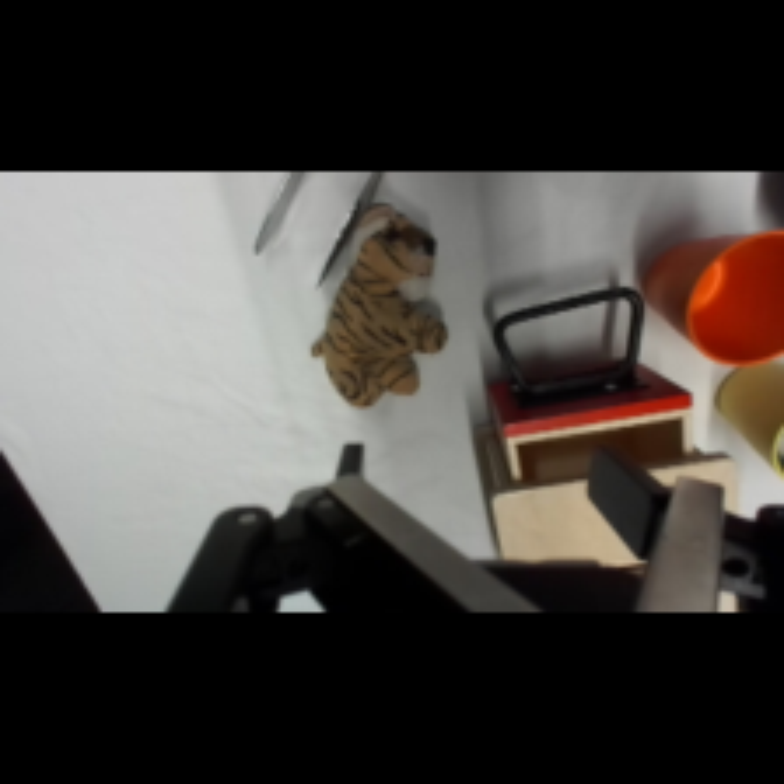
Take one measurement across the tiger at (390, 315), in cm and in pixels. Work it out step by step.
Physical span ≈ 12.6 cm
Opposite edges: (357, 403), (423, 230)
Span in the image = √((423 - 357)² + (403 - 230)²) = 185 px
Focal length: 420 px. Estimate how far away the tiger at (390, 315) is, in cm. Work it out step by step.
Depth = focal length × physical span / span in the image = 420 × 12.6 / 185 = 28.6 cm
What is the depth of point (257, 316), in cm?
36.0
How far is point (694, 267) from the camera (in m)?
0.26
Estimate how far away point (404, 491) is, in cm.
41.5
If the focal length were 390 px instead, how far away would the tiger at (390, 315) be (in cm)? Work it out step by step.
Depth = focal length × physical span / span in the image = 390 × 12.6 / 185 = 26.6 cm
